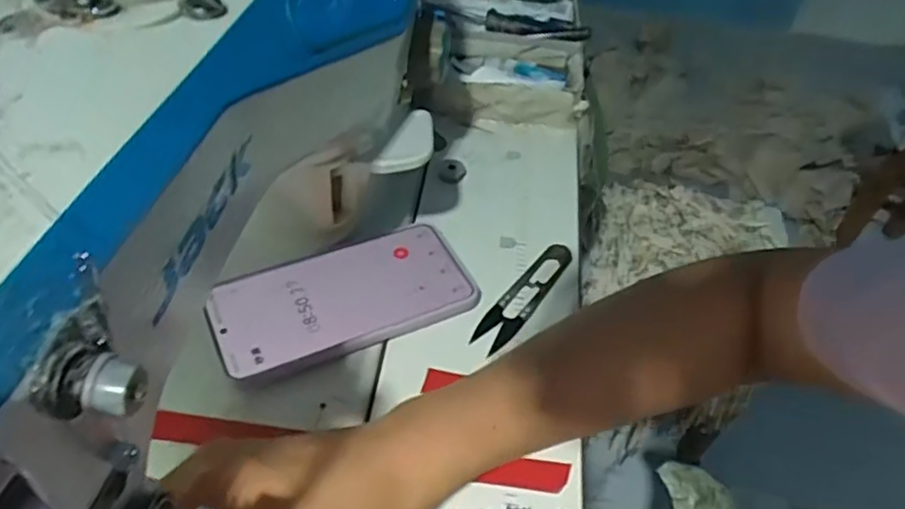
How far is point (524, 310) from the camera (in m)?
0.414
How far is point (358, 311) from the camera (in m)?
0.394
